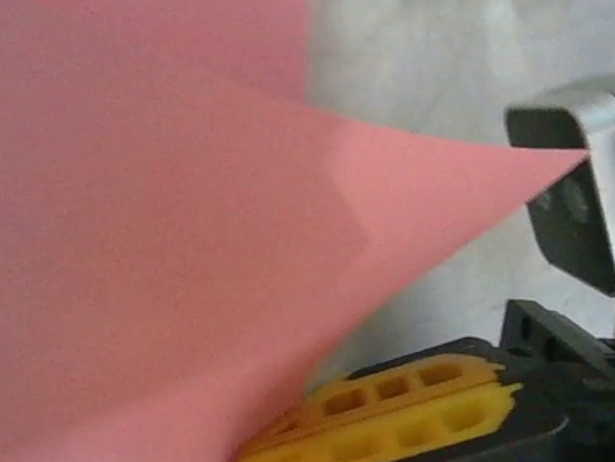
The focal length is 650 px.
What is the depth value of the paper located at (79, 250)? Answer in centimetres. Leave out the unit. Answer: 10.6
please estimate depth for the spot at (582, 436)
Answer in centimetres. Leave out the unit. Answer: 12.2
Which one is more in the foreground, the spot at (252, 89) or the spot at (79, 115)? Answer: spot at (79, 115)
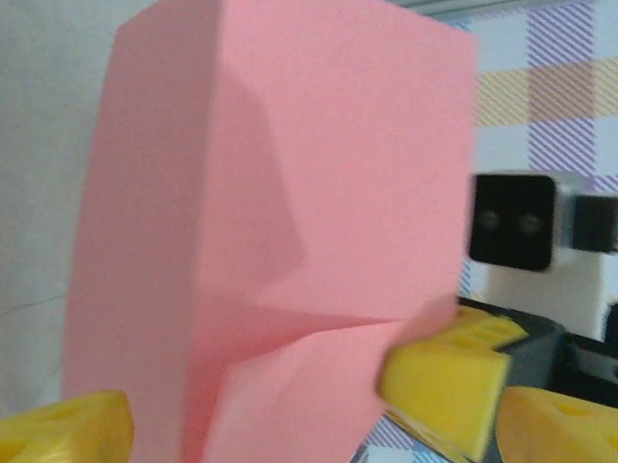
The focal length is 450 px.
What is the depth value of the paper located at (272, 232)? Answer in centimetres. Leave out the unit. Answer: 11.7
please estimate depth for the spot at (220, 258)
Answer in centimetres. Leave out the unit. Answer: 11.1
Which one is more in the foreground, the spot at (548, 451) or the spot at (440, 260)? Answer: spot at (548, 451)
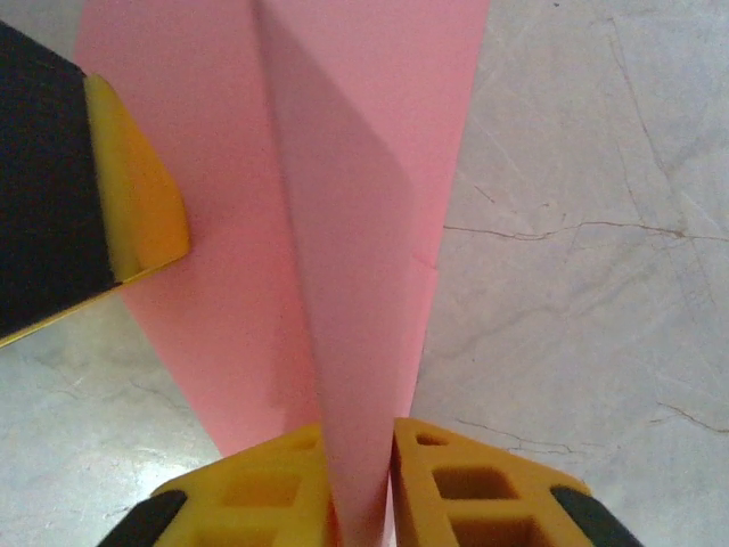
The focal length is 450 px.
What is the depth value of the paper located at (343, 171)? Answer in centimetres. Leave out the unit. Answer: 11.1
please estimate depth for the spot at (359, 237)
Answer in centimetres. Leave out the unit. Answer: 11.1
